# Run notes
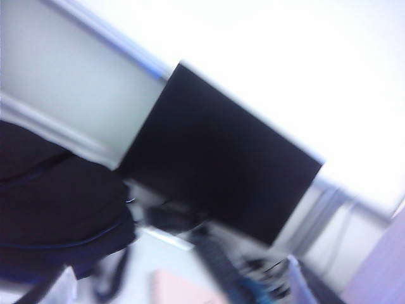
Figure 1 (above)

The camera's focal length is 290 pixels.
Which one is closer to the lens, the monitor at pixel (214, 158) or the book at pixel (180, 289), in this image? the book
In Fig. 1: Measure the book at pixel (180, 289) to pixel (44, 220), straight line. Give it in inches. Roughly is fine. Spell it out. eleven inches
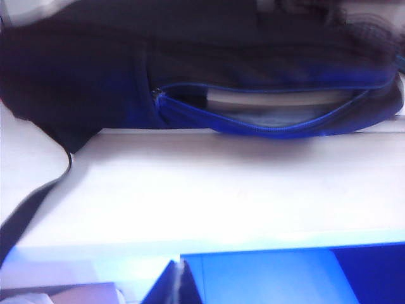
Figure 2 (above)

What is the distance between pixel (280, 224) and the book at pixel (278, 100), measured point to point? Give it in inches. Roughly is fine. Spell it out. five inches
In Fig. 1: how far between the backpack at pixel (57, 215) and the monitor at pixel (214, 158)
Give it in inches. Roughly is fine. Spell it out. seventeen inches
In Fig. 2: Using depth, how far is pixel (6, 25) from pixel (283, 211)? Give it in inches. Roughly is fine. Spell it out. thirteen inches
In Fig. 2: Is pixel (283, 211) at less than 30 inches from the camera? yes
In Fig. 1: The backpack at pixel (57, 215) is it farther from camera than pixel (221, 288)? no
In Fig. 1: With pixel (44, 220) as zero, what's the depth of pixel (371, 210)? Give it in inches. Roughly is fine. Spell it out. twenty-four inches
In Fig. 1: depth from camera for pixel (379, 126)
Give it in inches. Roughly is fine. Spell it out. forty inches
